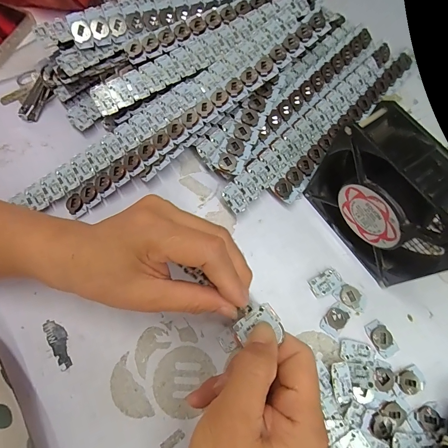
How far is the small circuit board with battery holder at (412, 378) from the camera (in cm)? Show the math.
Edge pixels: (404, 367), (418, 393)
Actual size ≈ 2.4 cm
Apparent size = sqrt((418 - 404)^2 + (393 - 367)^2) = 30 px
Focal length ≈ 300 px
Depth = focal length * actual size / apparent size = 300 * 2.4 / 30 = 24.0 cm
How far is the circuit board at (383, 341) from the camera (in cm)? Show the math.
Edge pixels: (370, 321), (392, 355)
Actual size ≈ 3.6 cm
Apparent size = sqrt((392 - 370)^2 + (355 - 321)^2) = 40 px
Depth = focal length * actual size / apparent size = 300 * 3.6 / 40 = 27.0 cm
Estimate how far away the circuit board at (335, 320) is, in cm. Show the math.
Edge pixels: (345, 307), (327, 333)
Actual size ≈ 2.9 cm
Apparent size = sqrt((345 - 327)^2 + (333 - 307)^2) = 32 px
Depth = focal length * actual size / apparent size = 300 * 2.9 / 32 = 27.2 cm
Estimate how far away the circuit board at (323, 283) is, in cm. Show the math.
Edge pixels: (312, 292), (340, 275)
Actual size ≈ 3.1 cm
Apparent size = sqrt((340 - 312)^2 + (292 - 275)^2) = 33 px
Depth = focal length * actual size / apparent size = 300 * 3.1 / 33 = 28.2 cm
